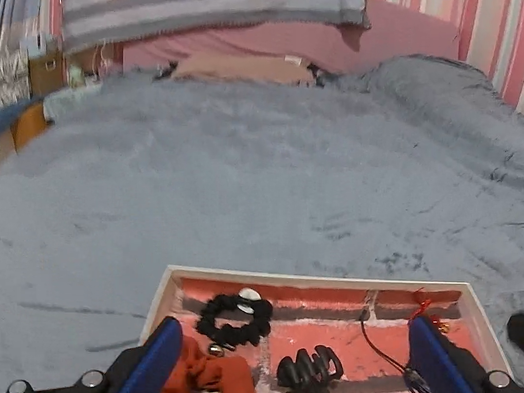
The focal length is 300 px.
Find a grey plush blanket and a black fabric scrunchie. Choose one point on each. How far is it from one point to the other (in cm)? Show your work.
Grey plush blanket: pixel (403, 170), depth ≈ 61.2 cm
Black fabric scrunchie: pixel (226, 334), depth ≈ 25.0 cm
Offset across the image ≈ 37.0 cm
Depth offset = 61.2 − 25.0 = 36.2 cm
Distance = √(offset across the image² + depth offset²) = √(37.0² + 36.2²) = 51.8 cm
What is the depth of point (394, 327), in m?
0.291
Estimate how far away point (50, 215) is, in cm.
35.1
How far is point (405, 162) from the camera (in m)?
0.651
